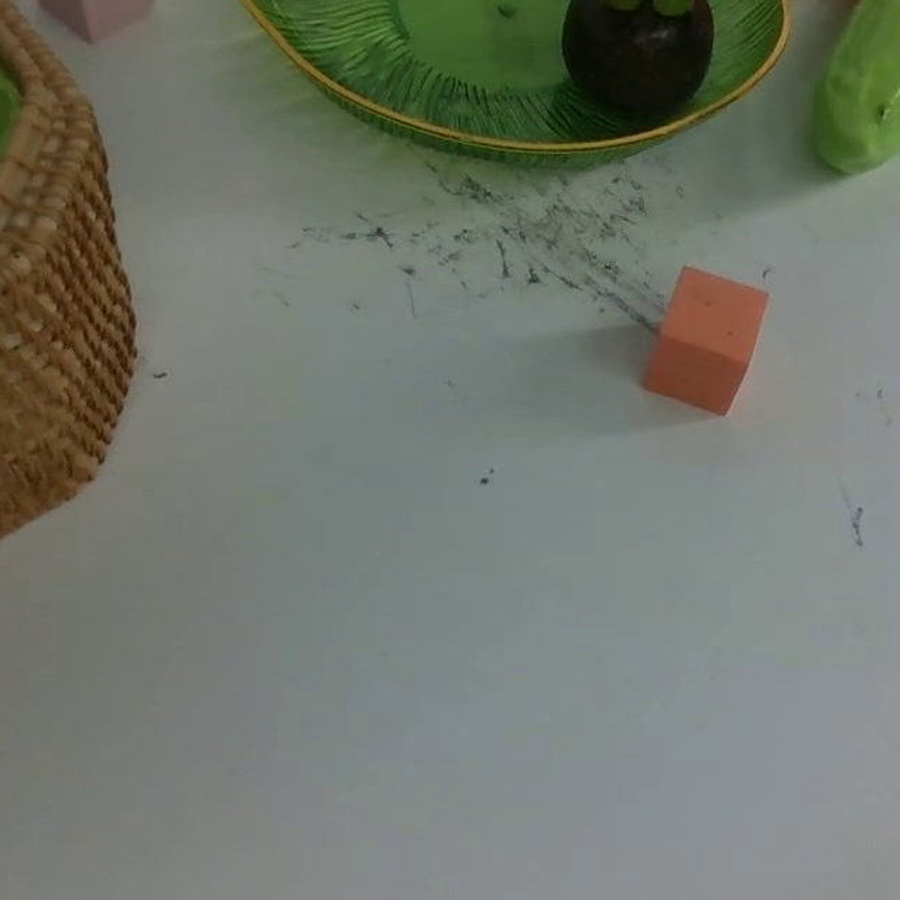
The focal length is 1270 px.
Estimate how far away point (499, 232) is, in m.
0.524
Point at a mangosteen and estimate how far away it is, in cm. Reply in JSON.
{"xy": [636, 17], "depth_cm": 50.3}
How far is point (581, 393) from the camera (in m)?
0.488
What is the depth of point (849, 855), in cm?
41.0
